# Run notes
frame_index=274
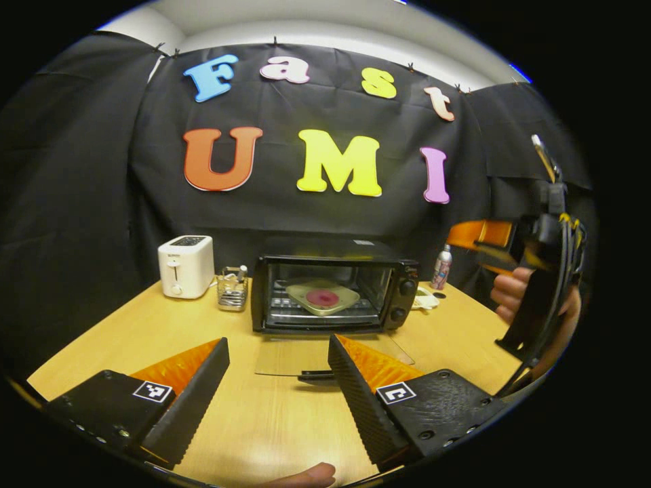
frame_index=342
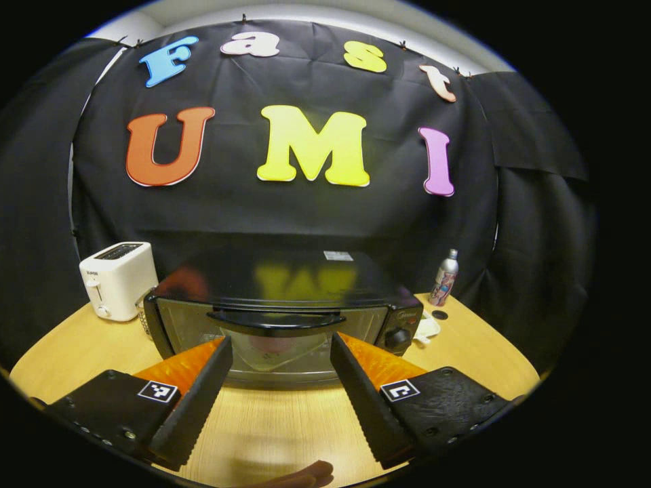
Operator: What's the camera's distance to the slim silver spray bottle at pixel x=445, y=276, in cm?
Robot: 57.5 cm
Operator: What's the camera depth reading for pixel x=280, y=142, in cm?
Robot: 57.6 cm
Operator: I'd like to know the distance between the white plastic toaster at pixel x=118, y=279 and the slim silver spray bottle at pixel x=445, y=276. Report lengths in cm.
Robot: 82.8 cm
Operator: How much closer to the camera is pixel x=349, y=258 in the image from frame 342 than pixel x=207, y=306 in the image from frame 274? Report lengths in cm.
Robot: 8.7 cm
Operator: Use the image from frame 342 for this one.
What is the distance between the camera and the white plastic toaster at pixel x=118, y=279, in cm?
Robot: 27.7 cm
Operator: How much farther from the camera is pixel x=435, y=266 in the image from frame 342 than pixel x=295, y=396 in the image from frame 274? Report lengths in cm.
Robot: 57.4 cm
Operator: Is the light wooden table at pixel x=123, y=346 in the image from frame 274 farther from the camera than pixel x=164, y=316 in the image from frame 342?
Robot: yep
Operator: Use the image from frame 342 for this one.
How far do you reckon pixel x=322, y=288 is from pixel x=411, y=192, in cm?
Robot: 61.0 cm
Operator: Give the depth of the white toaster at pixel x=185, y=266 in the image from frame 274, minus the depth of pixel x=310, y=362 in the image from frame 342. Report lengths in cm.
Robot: 21.8 cm
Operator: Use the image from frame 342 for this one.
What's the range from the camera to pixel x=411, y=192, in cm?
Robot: 70.9 cm
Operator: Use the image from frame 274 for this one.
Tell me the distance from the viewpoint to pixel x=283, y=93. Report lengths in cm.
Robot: 69.9 cm
